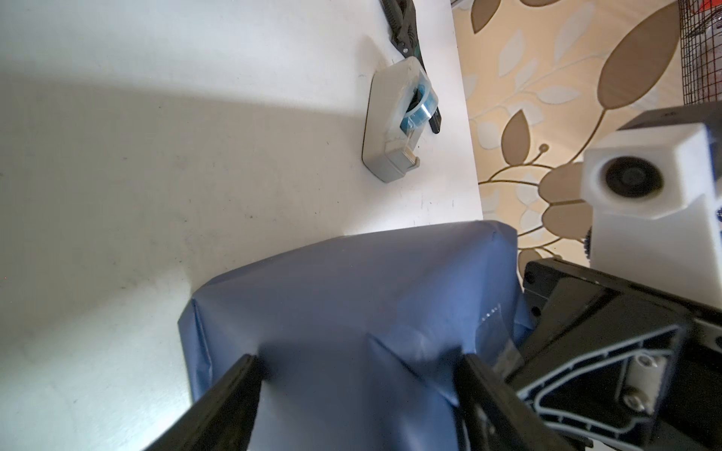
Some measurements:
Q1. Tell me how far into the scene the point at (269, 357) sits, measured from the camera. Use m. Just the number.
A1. 0.089

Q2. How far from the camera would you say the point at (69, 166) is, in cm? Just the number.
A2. 10.9

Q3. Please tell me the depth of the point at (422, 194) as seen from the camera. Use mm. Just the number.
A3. 357

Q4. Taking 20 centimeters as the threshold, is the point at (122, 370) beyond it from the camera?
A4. no

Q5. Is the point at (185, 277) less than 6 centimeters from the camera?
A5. no

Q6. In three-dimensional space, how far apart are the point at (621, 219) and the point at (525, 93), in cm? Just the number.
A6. 53.4

